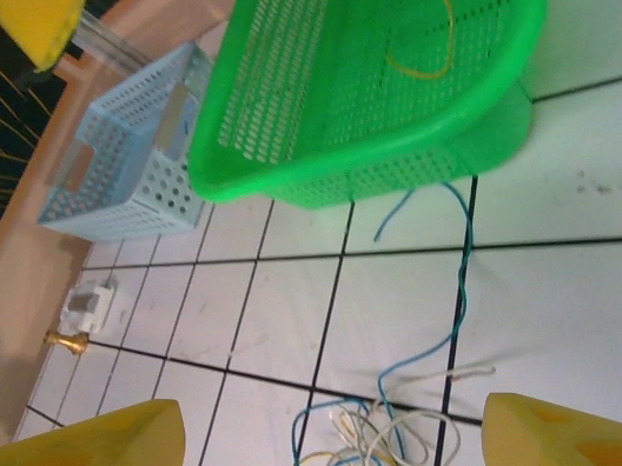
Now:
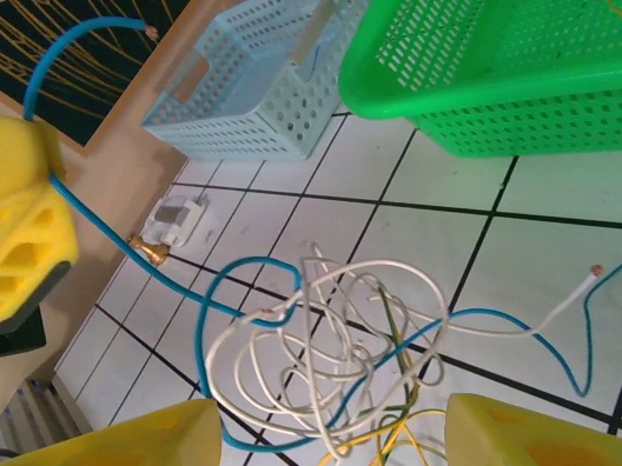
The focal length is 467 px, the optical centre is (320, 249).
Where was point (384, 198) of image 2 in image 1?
[260, 255]
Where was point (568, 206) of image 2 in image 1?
[394, 240]
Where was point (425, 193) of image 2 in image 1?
[291, 245]
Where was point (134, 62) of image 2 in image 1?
[19, 161]
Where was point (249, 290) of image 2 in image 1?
[163, 362]
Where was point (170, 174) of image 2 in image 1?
[79, 260]
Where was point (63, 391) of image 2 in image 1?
out of view
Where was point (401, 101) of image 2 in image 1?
[232, 188]
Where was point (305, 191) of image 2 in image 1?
[197, 258]
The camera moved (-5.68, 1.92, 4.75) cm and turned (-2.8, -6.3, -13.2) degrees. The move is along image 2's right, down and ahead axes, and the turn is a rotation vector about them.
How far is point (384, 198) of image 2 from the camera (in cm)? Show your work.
Same point in image 1: (260, 255)
Lens distortion: small
Without the rotation = (260, 255) rotated by (2.8, 6.3, 13.2) degrees = (314, 224)
Shift in x = 314 - 384 = -70 px
Pixels from centre = 314 - 320 = -6 px
Depth = (focal length * move right - pixels from centre * move ahead) / shift = (467 * (-5.68) - (-6) * 4.75) / (-70) = (-2652.56 - (-28.5)) / (-70) = -2624.06 / (-70) = 37.5 cm
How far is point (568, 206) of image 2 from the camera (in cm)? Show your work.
Same point in image 1: (394, 240)
Lens distortion: small
Without the rotation = (394, 240) rotated by (2.8, 6.3, 13.2) degrees = (450, 240)
Shift in x = 450 - 568 = -118 px
Pixels from centre = 450 - 320 = 130 px
Depth = (focal length * move right - pixels from centre * move ahead) / shift = (467 * (-5.68) - 130 * 4.75) / (-118) = (-2652.56 - 617.5) / (-118) = -3270.06 / (-118) = 27.7 cm
